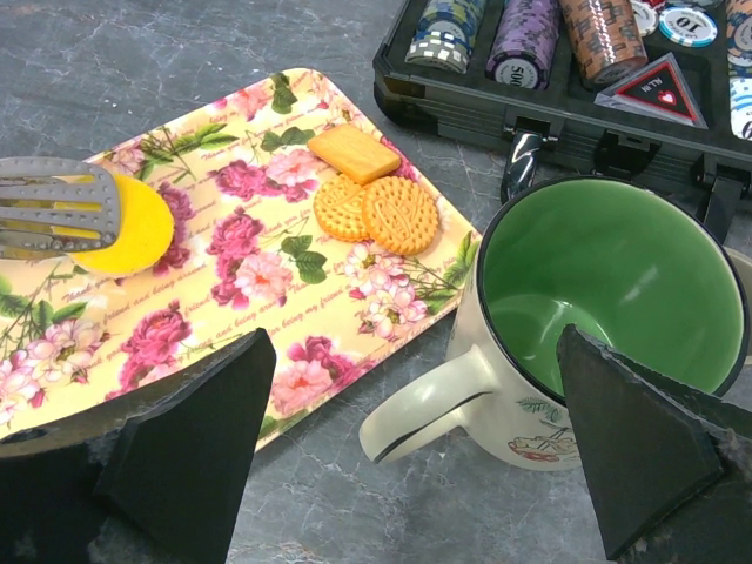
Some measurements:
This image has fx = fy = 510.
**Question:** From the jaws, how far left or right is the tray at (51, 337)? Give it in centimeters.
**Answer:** 19.5 left

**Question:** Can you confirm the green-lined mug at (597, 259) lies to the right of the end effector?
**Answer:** Yes

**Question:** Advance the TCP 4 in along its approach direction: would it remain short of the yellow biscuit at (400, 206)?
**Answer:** Yes

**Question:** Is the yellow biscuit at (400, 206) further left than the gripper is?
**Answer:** Yes

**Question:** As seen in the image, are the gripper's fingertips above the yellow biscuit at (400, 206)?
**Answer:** No

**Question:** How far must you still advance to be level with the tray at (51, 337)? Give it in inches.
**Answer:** 2.6

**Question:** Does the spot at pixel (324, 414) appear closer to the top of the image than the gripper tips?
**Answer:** No

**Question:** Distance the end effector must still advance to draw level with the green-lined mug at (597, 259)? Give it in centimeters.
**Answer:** 8.2

